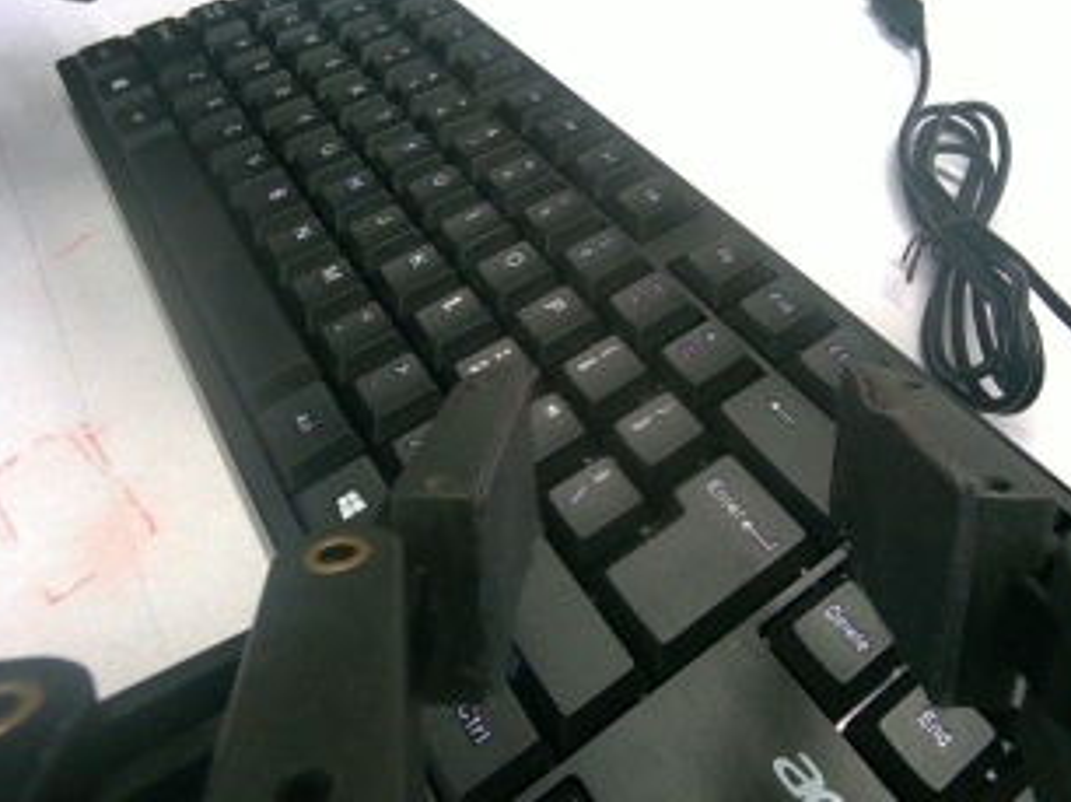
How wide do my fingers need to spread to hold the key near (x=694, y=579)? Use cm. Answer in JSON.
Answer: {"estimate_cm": 2.0}
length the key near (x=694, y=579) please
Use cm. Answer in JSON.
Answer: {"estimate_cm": 3.5}
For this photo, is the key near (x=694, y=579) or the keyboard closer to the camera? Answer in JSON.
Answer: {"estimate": "key"}
